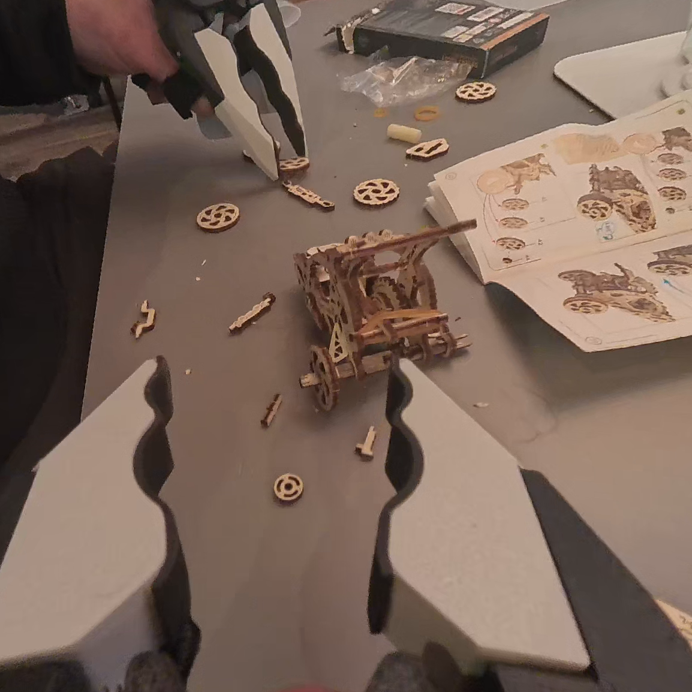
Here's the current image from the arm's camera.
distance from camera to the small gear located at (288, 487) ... 21 centimeters.
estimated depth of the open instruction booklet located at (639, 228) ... 31 centimeters.
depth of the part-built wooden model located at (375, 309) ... 23 centimeters.
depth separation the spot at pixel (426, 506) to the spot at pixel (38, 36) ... 27 centimeters.
